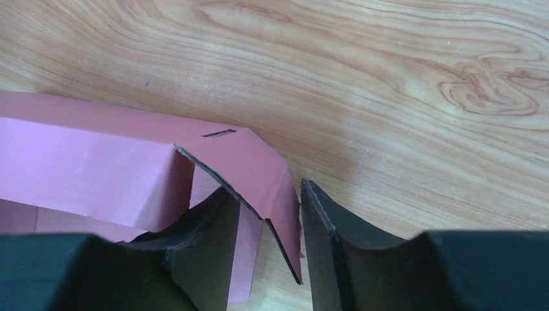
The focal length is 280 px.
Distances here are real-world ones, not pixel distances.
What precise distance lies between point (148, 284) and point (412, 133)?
0.134 metres

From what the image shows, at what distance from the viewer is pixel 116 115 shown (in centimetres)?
11.4

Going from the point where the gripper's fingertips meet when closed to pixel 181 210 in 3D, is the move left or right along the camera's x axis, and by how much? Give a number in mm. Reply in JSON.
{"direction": "left", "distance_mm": 23}

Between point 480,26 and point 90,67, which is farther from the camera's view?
point 90,67

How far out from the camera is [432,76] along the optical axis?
13.4 cm

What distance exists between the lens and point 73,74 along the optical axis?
0.155 metres

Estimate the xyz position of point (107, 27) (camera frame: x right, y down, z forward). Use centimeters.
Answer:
(-8.8, -6.8, 14.8)

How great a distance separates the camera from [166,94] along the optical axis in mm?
151

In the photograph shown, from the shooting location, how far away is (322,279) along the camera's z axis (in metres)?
0.084

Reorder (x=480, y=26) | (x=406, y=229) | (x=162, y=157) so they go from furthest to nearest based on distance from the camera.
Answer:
1. (x=406, y=229)
2. (x=480, y=26)
3. (x=162, y=157)

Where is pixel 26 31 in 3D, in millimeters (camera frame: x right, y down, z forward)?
(-137, -68, 154)

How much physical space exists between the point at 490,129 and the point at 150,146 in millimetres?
153

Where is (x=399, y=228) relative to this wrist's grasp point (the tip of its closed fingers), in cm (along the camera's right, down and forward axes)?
(7.5, 2.2, 0.0)

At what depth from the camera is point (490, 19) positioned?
126 mm

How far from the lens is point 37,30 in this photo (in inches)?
6.02

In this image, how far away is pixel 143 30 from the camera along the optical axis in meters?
0.146

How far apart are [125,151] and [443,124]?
140 mm

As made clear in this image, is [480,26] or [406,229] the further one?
[406,229]

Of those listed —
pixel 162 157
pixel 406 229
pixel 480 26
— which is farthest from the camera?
pixel 406 229

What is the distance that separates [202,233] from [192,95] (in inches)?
3.62

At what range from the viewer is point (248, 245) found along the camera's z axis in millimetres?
158

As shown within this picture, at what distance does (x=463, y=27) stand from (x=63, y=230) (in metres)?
0.246

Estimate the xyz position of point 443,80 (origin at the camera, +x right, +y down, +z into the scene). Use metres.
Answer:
(0.083, -0.036, 0.133)

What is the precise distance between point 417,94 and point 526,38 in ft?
0.168

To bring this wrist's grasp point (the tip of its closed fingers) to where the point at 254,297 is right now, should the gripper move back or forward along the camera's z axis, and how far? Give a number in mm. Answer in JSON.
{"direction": "forward", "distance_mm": 19}

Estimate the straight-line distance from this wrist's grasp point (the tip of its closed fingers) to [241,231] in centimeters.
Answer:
2.9
